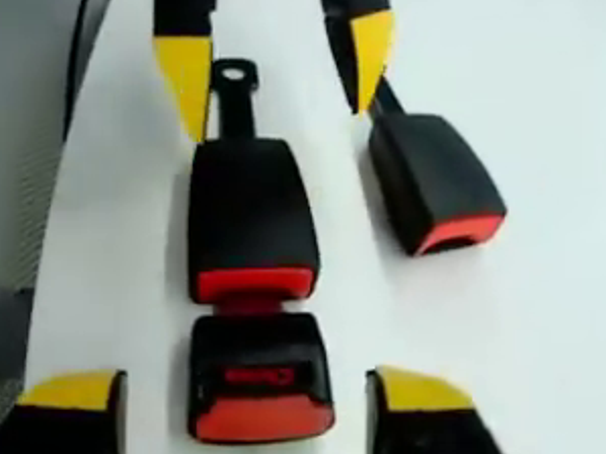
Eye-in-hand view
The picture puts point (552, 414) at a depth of seven inches.
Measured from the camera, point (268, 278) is six inches away.
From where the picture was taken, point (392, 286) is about eight inches away.
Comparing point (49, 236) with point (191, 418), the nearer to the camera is point (191, 418).
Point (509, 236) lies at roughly nine inches from the camera.
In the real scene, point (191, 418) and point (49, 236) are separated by four inches, point to point.
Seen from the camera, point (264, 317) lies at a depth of six inches.
